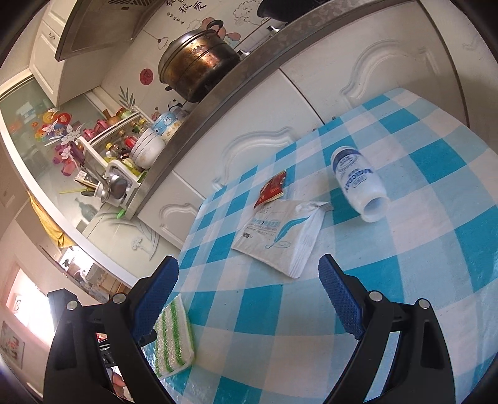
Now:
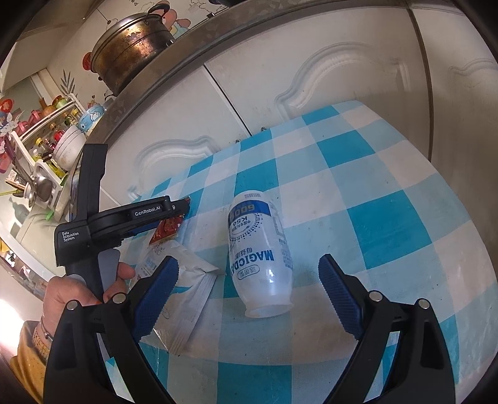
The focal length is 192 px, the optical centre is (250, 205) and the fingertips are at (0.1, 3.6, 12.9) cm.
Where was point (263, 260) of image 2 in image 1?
[367, 173]
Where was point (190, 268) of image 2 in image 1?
[305, 205]
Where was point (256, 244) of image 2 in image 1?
[360, 166]
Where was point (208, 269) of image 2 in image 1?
[320, 204]
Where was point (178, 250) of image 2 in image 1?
[286, 203]
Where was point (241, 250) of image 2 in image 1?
[351, 171]
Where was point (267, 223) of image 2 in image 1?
[362, 158]
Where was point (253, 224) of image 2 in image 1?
[354, 158]
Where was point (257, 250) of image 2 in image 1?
[362, 168]
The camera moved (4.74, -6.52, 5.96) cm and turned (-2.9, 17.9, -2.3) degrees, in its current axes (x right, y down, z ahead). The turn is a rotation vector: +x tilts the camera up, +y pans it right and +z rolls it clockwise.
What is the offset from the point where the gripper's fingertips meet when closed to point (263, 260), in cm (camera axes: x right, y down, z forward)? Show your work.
In image 1: (367, 173)
Lens distortion: too large to triangulate
Depth ≈ 10.8 cm
Right of the camera = (x - centre x) * depth / focal length = (263 - 250) * 10.8 / 192 = 0.7 cm
Down from the camera = (y - centre y) * depth / focal length = (260 - 205) * 10.8 / 192 = 3.1 cm
From the fingertips = (right, down, depth) - fingertips = (0.7, 3.1, 10.8) - (0.1, 3.6, 12.9) = (0.6, -0.5, -2.1) cm
Between the fingers? yes
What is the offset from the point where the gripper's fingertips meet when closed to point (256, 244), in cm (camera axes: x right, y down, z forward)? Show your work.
In image 1: (360, 166)
Lens distortion: too large to triangulate
Depth ≈ 11.7 cm
Right of the camera = (x - centre x) * depth / focal length = (256 - 250) * 11.7 / 192 = 0.4 cm
Down from the camera = (y - centre y) * depth / focal length = (244 - 205) * 11.7 / 192 = 2.4 cm
From the fingertips = (right, down, depth) - fingertips = (0.4, 2.4, 11.7) - (0.1, 3.6, 12.9) = (0.3, -1.2, -1.2) cm
Between the fingers? maybe
